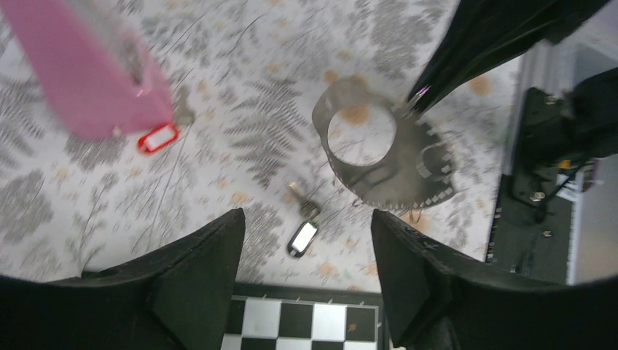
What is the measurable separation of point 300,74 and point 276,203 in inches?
7.16

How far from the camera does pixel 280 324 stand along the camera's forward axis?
320 mm

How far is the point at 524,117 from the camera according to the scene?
480mm

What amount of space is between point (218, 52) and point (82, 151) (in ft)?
0.660

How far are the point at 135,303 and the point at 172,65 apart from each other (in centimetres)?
40.1

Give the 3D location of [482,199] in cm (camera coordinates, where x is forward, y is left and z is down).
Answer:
(43.4, -24.0, 2.9)

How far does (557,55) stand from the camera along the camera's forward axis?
0.543 meters

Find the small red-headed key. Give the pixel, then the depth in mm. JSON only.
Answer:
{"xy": [158, 138], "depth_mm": 363}

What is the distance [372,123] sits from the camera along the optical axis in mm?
430

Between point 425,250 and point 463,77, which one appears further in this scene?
point 463,77

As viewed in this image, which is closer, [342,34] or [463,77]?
[463,77]

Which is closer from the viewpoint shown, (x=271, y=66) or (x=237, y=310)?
(x=237, y=310)

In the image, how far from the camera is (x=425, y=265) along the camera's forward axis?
0.268 ft

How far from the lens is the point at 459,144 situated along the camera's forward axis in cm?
45.1

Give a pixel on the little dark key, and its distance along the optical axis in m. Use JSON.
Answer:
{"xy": [302, 235], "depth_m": 0.368}

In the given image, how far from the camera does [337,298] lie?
0.340 meters

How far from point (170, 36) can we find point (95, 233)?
0.259m

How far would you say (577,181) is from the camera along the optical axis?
1.554ft

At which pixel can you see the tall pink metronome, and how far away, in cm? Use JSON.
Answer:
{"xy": [80, 65], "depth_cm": 26.1}

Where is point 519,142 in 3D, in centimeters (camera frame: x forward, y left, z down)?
(46.6, -31.3, -5.4)
